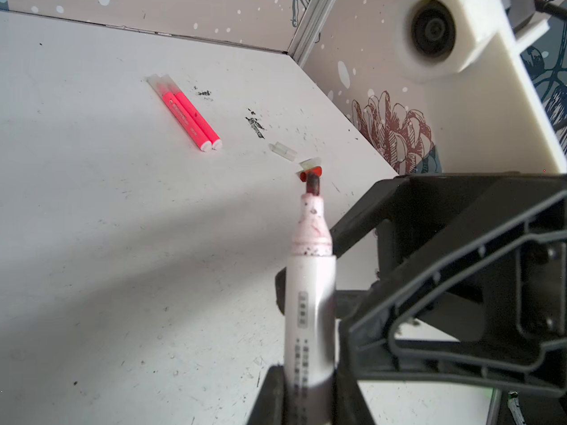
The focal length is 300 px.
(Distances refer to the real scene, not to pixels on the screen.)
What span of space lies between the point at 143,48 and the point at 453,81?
1.632 feet

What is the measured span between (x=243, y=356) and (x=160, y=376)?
0.215 feet

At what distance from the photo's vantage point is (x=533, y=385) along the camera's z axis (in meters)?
0.091

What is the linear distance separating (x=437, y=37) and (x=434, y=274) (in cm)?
8.4

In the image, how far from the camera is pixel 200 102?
464mm

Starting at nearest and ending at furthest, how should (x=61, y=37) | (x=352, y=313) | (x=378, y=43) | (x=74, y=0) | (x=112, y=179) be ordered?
(x=352, y=313), (x=112, y=179), (x=61, y=37), (x=74, y=0), (x=378, y=43)

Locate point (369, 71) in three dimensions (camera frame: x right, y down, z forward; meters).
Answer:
(0.204, -0.311, 0.691)

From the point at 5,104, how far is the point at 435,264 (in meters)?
0.404

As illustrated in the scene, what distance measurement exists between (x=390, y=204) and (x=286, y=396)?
0.087 m

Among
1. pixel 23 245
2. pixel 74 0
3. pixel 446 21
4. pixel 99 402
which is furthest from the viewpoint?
pixel 74 0

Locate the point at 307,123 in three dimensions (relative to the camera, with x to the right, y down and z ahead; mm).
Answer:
(49, -163, 582)

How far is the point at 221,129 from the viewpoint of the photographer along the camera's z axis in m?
0.448

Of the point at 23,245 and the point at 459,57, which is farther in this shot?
the point at 23,245

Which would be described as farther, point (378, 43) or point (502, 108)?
point (378, 43)

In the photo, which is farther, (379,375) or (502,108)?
(502,108)

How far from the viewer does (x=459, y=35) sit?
0.332ft

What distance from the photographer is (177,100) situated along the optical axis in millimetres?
418

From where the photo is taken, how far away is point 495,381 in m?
0.090

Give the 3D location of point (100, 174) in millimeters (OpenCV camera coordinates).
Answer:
(-180, -36, 315)

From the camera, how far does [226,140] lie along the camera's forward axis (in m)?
0.438

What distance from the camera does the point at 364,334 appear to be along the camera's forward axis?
8.0 centimetres

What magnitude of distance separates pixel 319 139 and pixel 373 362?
1.689 ft

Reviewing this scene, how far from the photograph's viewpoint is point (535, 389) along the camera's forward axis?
8.9 cm
